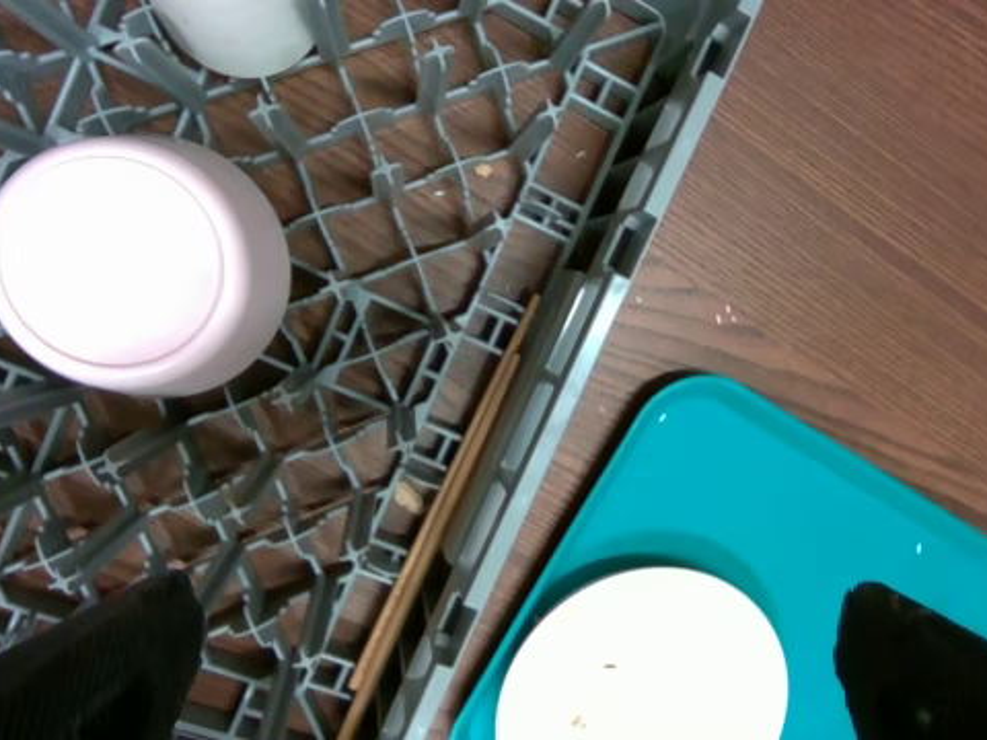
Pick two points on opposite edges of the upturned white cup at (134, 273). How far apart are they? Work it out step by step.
Physical size ≈ 10.3 cm
Endpoints: (134, 136), (134, 395)
Size in the image = 395 - 136 = 259 px
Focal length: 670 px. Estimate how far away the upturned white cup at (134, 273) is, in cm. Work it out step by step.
Depth = focal length · physical size / size in the image = 670 · 10.3 / 259 = 26.6 cm
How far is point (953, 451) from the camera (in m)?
0.45
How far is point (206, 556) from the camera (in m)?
0.36
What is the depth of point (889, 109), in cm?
41.3
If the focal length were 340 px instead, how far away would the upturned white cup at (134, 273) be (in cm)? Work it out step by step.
Depth = focal length · physical size / size in the image = 340 · 10.3 / 259 = 13.5 cm
